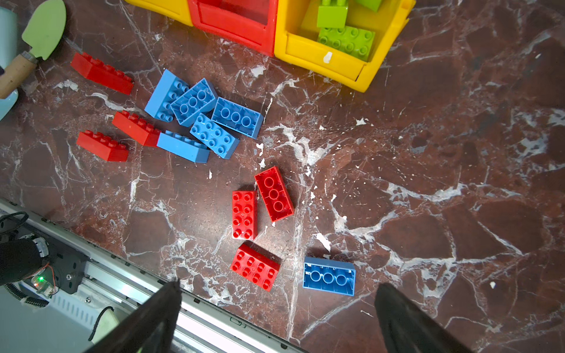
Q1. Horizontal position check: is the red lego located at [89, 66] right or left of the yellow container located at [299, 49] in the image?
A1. left

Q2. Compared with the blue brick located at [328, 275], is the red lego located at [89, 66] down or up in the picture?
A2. up

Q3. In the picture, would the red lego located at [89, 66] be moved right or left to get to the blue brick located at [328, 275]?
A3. right

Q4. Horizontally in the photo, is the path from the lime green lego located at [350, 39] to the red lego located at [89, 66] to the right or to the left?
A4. left

